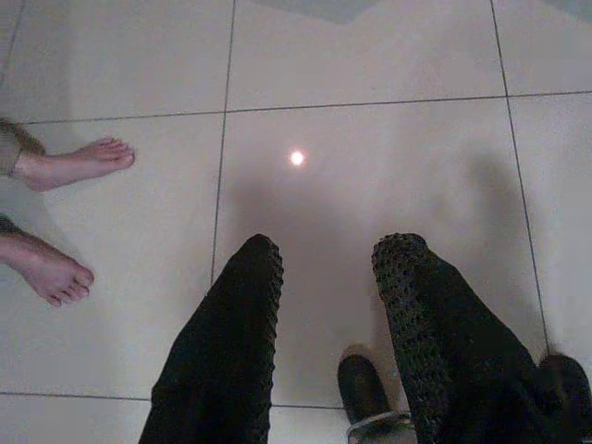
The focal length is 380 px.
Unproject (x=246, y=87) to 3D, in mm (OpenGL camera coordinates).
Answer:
(-110, 273, -774)

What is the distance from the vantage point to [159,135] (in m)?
0.774

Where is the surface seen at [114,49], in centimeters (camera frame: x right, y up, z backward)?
(-42.4, 38.9, -85.4)

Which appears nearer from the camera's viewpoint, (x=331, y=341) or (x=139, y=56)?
(x=331, y=341)

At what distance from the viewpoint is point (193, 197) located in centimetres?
72.9

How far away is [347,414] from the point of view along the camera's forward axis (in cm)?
58.9

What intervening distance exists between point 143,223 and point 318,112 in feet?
1.320

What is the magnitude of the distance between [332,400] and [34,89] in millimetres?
920

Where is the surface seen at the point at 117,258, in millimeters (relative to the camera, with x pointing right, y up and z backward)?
(-351, -73, -720)

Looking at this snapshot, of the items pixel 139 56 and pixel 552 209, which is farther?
pixel 139 56

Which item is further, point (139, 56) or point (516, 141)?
point (139, 56)

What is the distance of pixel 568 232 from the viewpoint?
0.629m

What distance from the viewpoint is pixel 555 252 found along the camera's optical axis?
24.54 inches

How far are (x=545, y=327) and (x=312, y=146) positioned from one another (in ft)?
1.630

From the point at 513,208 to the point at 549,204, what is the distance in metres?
0.059

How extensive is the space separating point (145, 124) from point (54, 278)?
13.72 inches

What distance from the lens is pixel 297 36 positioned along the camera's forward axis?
2.596ft

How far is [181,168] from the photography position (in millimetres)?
747

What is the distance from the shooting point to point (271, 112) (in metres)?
0.753

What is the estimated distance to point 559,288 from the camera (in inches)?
23.96

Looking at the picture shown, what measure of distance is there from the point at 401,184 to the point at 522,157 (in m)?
0.217
